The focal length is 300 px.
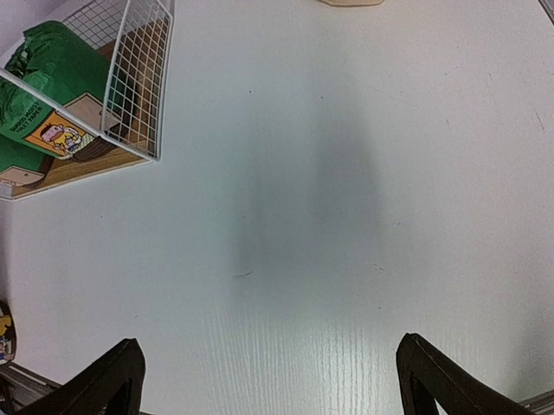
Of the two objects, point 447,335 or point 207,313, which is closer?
point 447,335

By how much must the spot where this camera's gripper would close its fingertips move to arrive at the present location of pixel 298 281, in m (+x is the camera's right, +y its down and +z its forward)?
(0.022, 0.005, 0.133)

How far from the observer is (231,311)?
236 mm

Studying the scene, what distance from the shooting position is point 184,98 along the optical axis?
0.280m

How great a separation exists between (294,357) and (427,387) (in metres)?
0.163

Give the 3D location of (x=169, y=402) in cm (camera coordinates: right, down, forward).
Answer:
(-10.0, 19.1, 23.8)

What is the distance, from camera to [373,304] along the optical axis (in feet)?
0.685

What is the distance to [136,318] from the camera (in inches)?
10.19

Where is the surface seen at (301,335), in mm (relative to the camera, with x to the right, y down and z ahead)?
(24, 100, 219)

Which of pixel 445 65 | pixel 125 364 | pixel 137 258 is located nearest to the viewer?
pixel 125 364

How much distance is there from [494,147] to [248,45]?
25.1 centimetres

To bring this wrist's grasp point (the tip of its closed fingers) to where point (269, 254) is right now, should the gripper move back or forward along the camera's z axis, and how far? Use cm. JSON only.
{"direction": "forward", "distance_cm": 14.2}

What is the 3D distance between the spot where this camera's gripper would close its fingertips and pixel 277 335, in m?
0.140

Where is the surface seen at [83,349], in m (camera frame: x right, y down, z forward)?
(-0.219, 0.166, 0.273)

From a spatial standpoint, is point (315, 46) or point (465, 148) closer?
point (465, 148)

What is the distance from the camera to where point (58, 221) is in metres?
0.307

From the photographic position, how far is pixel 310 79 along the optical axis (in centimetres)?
24.8

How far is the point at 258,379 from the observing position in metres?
0.222

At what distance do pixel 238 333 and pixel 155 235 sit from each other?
0.118m

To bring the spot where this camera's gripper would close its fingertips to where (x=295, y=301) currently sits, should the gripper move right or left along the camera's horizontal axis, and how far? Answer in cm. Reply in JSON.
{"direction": "right", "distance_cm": 2.0}

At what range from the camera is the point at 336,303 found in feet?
0.709

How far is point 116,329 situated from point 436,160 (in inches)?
13.40

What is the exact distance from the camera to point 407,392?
8.2cm

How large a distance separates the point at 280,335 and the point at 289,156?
0.146 metres

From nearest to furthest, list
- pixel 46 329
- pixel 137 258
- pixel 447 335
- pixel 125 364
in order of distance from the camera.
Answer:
1. pixel 125 364
2. pixel 447 335
3. pixel 137 258
4. pixel 46 329

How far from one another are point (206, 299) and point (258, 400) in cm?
10.1

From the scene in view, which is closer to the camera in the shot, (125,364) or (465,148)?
(125,364)
